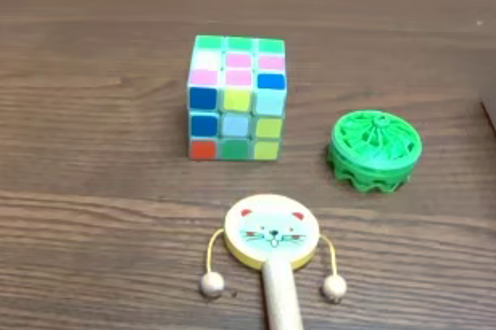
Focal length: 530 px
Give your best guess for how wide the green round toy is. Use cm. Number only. 5.2
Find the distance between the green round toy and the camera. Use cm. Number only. 30.7
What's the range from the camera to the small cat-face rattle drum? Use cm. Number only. 26.8
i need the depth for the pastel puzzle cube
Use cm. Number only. 29.8
